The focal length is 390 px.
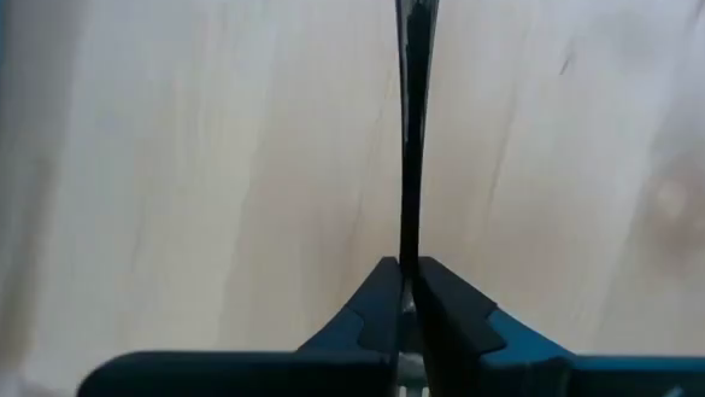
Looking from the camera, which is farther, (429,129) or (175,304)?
(175,304)

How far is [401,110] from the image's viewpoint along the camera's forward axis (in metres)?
0.144

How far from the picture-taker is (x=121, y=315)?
0.568 ft

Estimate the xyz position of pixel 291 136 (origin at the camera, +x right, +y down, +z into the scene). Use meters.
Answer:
(-0.024, -0.024, 0.154)

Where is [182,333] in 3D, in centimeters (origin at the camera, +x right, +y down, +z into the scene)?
(-7.2, 5.8, 16.7)

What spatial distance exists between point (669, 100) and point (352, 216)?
11.6cm

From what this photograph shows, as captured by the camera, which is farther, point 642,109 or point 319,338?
point 642,109

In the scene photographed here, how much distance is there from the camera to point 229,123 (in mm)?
159

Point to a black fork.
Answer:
[410, 127]

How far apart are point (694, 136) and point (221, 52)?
6.85 inches

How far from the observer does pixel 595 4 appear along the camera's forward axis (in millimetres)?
129

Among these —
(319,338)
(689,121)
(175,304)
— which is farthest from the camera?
(175,304)

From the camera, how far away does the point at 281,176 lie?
0.155 m

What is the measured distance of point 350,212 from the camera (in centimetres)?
15.0

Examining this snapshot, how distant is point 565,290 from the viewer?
5.32 inches

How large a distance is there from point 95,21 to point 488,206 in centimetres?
17.8

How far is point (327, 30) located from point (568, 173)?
102mm

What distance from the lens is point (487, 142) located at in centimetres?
13.9
